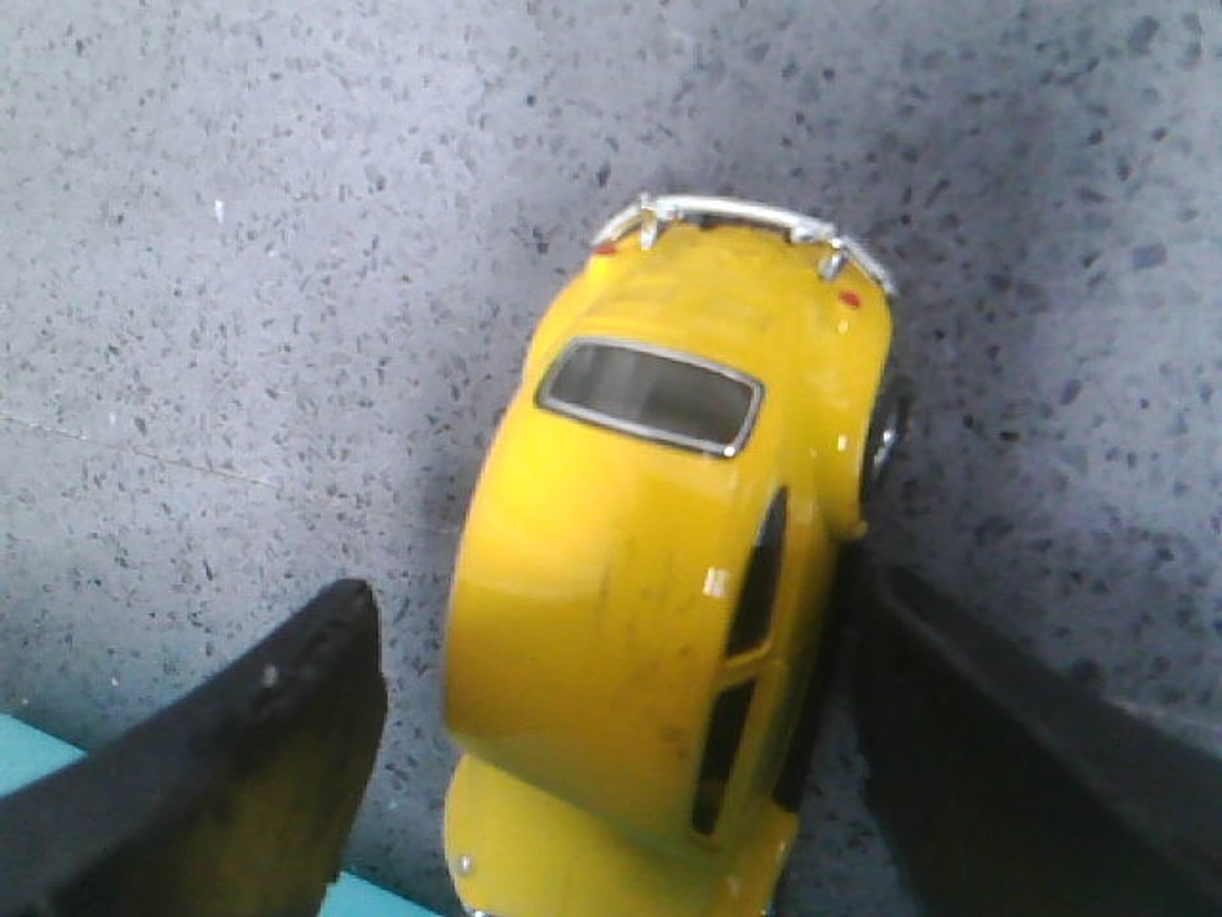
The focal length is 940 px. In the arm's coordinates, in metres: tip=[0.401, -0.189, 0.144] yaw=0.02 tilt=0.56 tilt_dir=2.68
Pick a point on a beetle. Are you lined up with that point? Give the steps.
Beetle: pixel (652, 574)
Going straight down, the gripper lands at: (608, 687)
Gap right in the image ≈ 0.010 m
Gap up in the image ≈ 0.018 m
Image right, in the arm's axes = (cos(yaw), sin(yaw)) = (cos(0.02), sin(0.02)) = (1.000, 0.020)
Image up, in the arm's axes = (-sin(yaw), cos(yaw)) = (-0.020, 1.000)
Move = gap right * image right + gap up * image up = 0.010 * (1.000, 0.020) + 0.018 * (-0.020, 1.000) = (0.010, 0.018) m
Goal = tip + move = (0.401, -0.189) + (0.010, 0.018) = (0.411, -0.171) m
Length of the move = sqrt(0.010^2 + 0.018^2) = 0.021 m
Lined up (within 0.02 m)? 0.021 >= 0.02, so no
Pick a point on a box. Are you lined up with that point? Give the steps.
Box: pixel (31, 749)
Going straight down, the gripper lands at: (608, 687)
Gap right in the image ≈ -0.145 m
Gap up in the image ≈ -0.051 m
Image right, in the arm's axes = (cos(yaw), sin(yaw)) = (cos(0.02), sin(0.02)) = (1.000, 0.020)
Image up, in the arm's axes = (-sin(yaw), cos(yaw)) = (-0.020, 1.000)
Move = gap right * image right + gap up * image up = -0.145 * (1.000, 0.020) + (-0.051) * (-0.020, 1.000) = (-0.144, -0.054) m
Goal = tip + move = (0.401, -0.189) + (-0.144, -0.054) = (0.257, -0.243) m
Length of the move = sqrt((-0.144)^2 + (-0.054)^2) = 0.154 m
Lined up (within 0.02 m)? 0.154 >= 0.02, so no
